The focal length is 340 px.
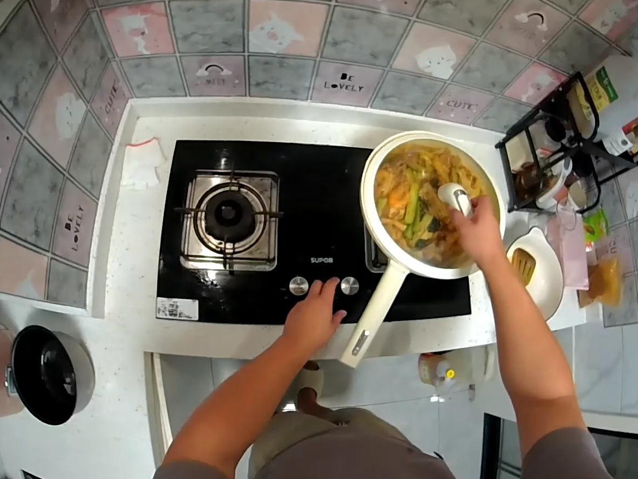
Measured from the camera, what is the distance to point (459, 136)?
0.847m

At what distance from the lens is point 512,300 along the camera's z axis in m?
0.398

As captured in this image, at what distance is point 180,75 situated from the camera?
638 millimetres

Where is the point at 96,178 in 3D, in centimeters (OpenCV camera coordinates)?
(-48.6, -12.6, 60.0)

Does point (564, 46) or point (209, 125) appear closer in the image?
point (564, 46)

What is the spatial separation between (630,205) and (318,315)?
91.1 cm

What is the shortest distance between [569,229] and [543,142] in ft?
0.794

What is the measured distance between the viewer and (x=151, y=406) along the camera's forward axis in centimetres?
61.9

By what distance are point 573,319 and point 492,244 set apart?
69.5 centimetres

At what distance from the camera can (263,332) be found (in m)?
0.681

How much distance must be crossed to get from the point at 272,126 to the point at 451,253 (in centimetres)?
51.1

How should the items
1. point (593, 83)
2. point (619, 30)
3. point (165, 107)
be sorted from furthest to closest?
point (165, 107)
point (593, 83)
point (619, 30)

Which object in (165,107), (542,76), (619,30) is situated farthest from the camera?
(165,107)

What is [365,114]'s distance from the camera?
78.6cm

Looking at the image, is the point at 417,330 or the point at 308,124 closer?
the point at 417,330

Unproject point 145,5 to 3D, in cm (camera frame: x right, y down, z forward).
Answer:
(-32.5, -41.2, 43.2)

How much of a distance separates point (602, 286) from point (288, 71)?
1.044 m

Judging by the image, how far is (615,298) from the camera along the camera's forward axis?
26.06 inches

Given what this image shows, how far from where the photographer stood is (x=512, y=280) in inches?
16.14

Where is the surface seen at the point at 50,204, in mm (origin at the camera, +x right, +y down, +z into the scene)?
(-462, -53, 433)

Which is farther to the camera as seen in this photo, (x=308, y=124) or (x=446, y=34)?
(x=308, y=124)

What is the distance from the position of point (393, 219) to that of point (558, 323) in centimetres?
72.8

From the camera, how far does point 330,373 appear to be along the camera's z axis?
4.470 ft
